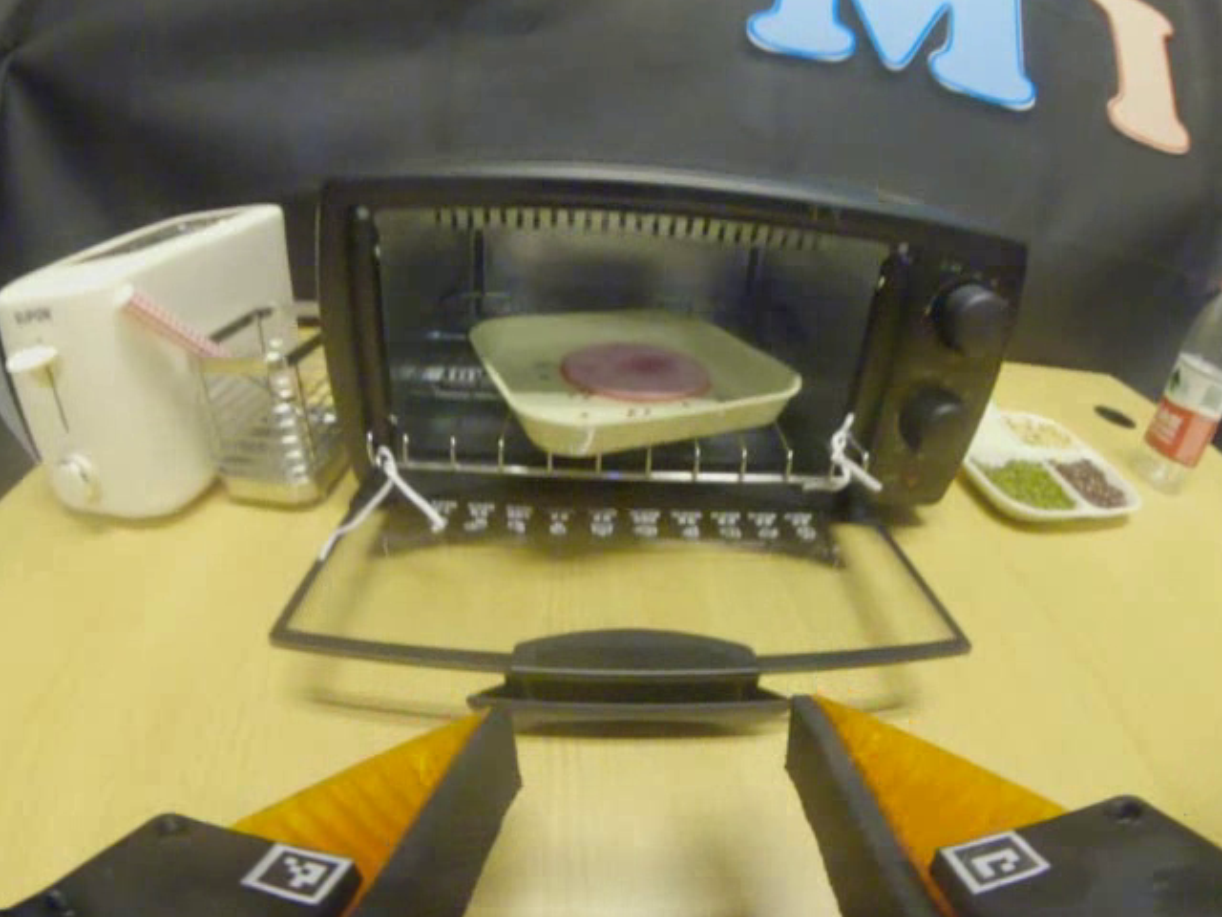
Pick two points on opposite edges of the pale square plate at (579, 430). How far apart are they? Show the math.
Real size ≈ 15.7 cm
Opposite edges: (497, 388), (797, 374)
Apparent size = √((797 - 497)² + (388 - 374)²) = 300 px
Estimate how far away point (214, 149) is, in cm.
44.8
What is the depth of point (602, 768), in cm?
20.2
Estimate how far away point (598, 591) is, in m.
0.295
